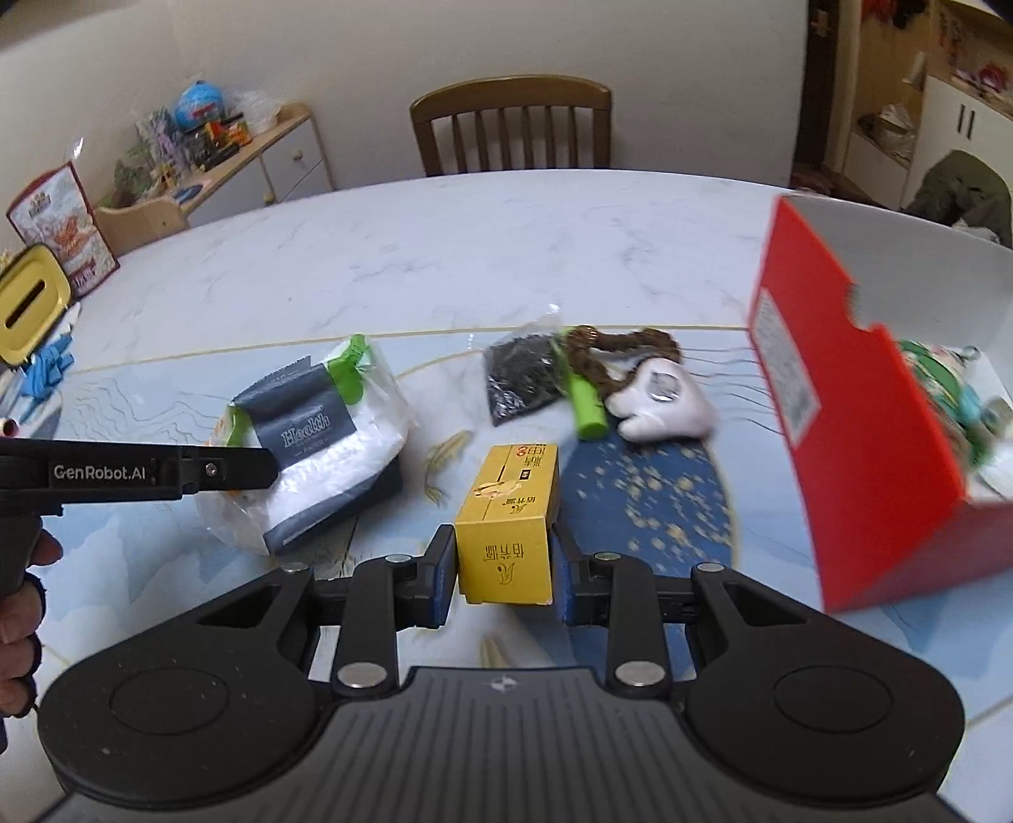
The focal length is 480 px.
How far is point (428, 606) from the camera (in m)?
0.092
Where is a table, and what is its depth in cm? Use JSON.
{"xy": [444, 254], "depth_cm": 40.4}
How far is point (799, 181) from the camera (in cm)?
211.2
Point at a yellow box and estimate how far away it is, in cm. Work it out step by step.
Pixel: (507, 532)
Edge pixels: (454, 521), (550, 525)
Size in pixels = sqrt((550 - 454)^2 + (525 - 521)^2) = 96 px
Actual size ≈ 2.7 cm
Depth = focal length * actual size / size in pixels = 480 * 2.7 / 96 = 13.5 cm
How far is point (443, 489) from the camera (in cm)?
25.1
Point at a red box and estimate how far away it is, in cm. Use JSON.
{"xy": [868, 431], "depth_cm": 15.5}
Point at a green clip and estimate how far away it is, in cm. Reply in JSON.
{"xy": [586, 409], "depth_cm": 25.4}
